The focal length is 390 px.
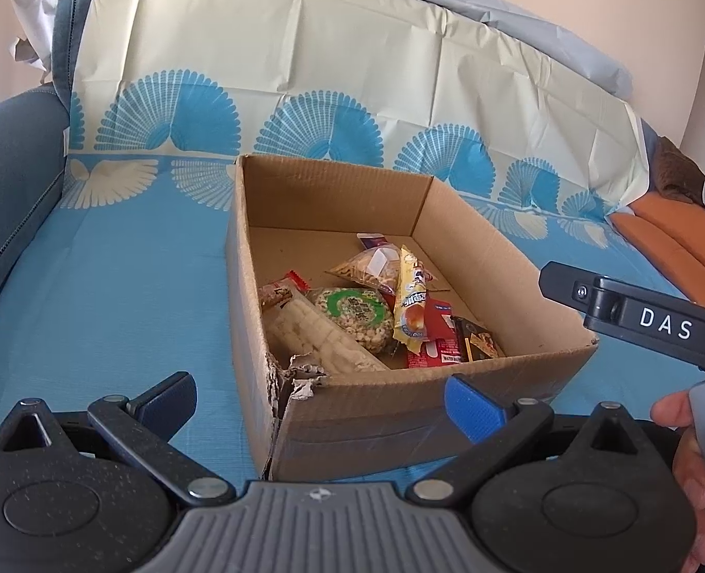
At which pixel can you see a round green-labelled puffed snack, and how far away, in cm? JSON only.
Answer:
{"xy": [356, 313], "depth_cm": 36.5}

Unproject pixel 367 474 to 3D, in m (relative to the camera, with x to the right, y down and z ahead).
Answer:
(0.013, 0.143, 0.268)

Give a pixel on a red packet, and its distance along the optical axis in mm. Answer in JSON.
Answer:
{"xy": [437, 332], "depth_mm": 375}

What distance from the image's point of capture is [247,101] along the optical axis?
2.066 feet

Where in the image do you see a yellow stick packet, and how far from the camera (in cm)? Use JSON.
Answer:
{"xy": [412, 300], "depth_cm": 36.1}

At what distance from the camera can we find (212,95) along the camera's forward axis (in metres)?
0.60

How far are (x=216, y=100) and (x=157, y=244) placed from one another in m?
0.32

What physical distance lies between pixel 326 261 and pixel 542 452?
0.41 meters

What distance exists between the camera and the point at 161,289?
1.306 feet

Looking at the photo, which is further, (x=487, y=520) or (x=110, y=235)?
(x=110, y=235)

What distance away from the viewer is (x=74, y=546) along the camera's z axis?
35mm

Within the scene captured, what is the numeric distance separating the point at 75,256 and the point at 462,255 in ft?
1.63

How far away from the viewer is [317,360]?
29.3cm

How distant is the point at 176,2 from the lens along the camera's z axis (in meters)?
0.50

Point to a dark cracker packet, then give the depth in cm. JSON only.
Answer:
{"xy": [477, 344], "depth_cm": 36.9}

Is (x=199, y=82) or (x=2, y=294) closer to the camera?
(x=2, y=294)

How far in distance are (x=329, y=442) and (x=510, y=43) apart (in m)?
0.98

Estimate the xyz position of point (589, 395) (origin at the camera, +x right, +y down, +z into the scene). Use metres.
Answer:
(0.315, 0.142, 0.421)

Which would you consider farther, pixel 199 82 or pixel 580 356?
pixel 199 82

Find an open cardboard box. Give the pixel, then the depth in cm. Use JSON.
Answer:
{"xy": [490, 254], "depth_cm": 43.0}

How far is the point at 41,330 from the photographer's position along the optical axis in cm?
29.4

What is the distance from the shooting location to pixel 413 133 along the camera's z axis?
2.553ft
